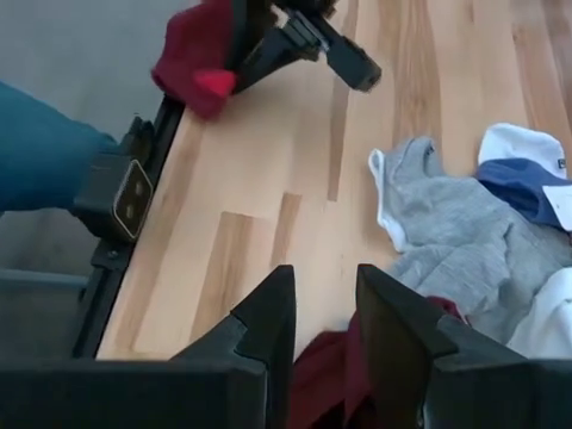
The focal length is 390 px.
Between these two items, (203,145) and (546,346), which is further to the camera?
(203,145)

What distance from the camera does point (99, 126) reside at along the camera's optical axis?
1307mm

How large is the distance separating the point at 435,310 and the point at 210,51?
328mm

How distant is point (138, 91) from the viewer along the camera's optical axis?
1.398 m

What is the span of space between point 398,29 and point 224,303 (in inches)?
13.47

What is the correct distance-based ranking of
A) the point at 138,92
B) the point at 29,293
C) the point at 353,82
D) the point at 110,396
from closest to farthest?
the point at 110,396 < the point at 353,82 < the point at 29,293 < the point at 138,92

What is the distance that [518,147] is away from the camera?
0.337 meters

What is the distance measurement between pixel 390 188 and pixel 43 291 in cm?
105.5

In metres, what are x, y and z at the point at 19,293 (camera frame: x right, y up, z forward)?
(-0.705, -0.210, 1.017)

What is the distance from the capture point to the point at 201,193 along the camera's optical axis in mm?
301

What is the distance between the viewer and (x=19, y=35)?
4.826ft

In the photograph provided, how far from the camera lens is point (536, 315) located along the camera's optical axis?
0.249 metres

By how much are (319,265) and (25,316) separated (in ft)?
3.343

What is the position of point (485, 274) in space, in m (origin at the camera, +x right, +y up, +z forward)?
(0.126, -0.038, 0.241)

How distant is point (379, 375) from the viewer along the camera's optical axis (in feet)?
0.277

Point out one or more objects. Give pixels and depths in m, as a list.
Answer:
- maroon garment (310, 375): 0.211 m

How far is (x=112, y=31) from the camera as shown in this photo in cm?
152.6

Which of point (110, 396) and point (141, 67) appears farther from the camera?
point (141, 67)
